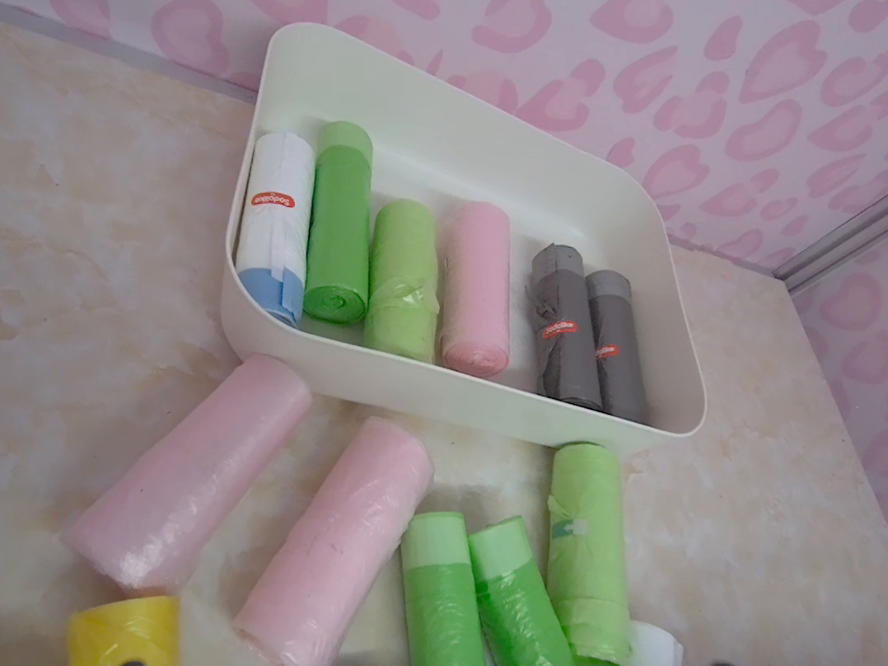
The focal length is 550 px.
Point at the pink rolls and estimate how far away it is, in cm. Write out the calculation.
Location: (334, 544)
Edges: (297, 521), (379, 571)
Size in pixels = √((379 - 297)² + (571 - 521)²) = 96 px
True size ≈ 4.9 cm
Distance from the camera = focal length · true size / size in pixels = 550 · 4.9 / 96 = 28.1 cm
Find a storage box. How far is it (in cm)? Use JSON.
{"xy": [474, 152], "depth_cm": 48.8}
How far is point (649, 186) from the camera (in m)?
0.62
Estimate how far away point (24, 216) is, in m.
0.33
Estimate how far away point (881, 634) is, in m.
0.52
